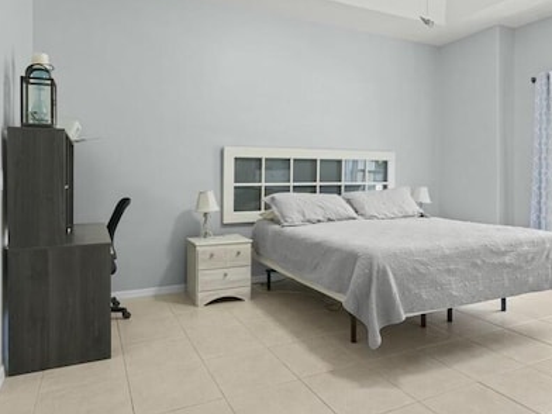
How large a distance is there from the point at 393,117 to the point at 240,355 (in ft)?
12.1

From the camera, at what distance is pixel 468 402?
220cm

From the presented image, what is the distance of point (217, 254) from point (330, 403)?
1.79 m

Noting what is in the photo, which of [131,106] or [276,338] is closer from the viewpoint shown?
[276,338]

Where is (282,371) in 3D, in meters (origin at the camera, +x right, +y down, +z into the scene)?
(0.03, 0.95, 2.49)

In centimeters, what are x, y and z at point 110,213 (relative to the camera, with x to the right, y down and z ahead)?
(-151, 5, 373)

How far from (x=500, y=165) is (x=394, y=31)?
2.03m

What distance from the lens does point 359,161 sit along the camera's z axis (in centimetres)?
495

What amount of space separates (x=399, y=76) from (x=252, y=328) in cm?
373

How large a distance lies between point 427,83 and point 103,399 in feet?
16.7

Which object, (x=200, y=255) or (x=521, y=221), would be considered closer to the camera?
(x=200, y=255)

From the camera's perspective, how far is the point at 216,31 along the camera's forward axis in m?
4.02

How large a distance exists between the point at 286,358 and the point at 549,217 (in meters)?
3.39

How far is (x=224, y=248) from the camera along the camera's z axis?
145 inches

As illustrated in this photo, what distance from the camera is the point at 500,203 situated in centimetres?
488

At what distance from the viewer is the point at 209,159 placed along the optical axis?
13.5 feet

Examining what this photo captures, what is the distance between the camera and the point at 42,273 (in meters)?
2.44

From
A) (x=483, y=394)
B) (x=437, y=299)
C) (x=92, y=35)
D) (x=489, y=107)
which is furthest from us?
(x=489, y=107)

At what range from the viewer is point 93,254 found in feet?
8.39

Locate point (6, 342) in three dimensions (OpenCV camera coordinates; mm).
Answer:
(-1561, 777, 2408)

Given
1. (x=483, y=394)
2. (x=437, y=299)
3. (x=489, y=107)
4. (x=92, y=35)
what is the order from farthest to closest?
(x=489, y=107) → (x=92, y=35) → (x=437, y=299) → (x=483, y=394)

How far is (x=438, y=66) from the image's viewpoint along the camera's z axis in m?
5.47

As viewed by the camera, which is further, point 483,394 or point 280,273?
point 280,273
